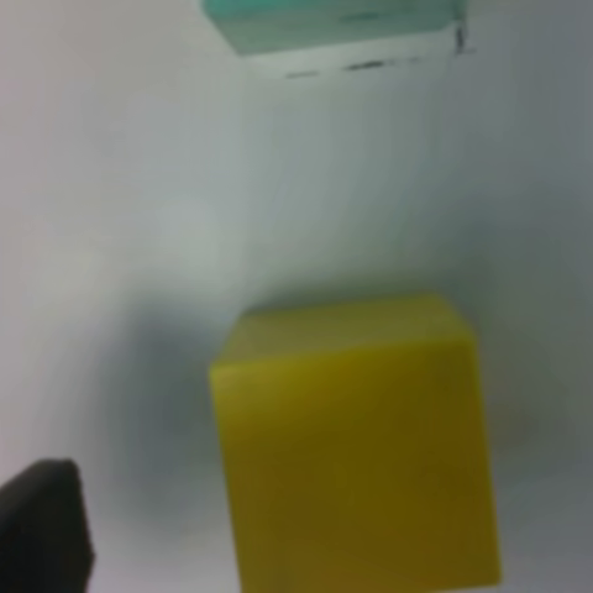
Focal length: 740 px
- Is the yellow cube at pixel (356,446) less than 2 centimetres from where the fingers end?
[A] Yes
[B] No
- A
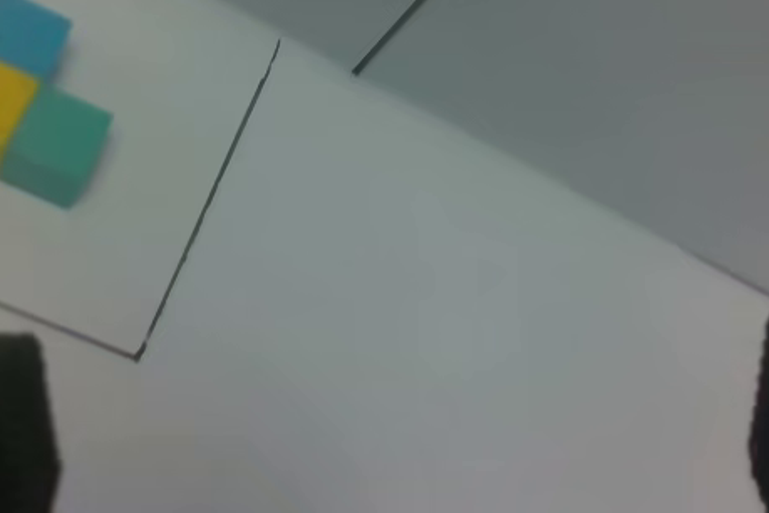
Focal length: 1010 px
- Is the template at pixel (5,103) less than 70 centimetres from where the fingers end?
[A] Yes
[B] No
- A
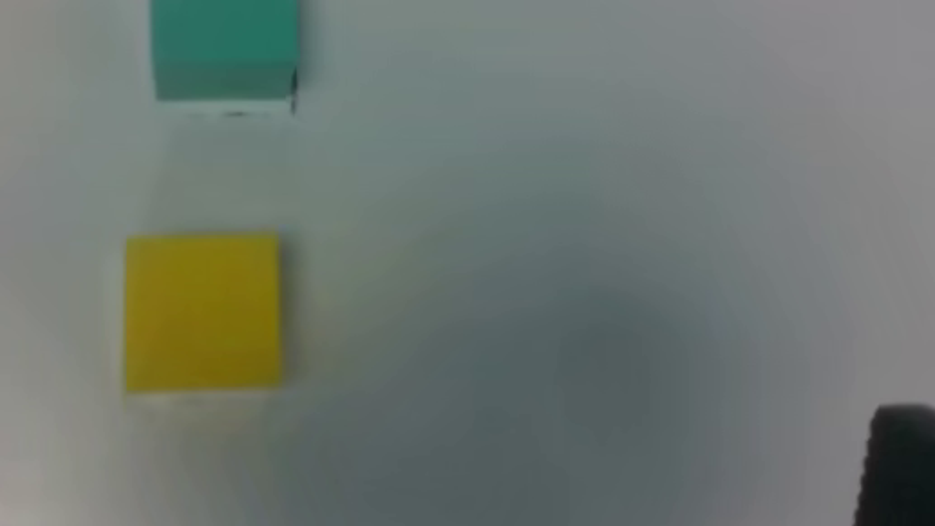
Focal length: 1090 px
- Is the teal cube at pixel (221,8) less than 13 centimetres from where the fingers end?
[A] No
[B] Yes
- A
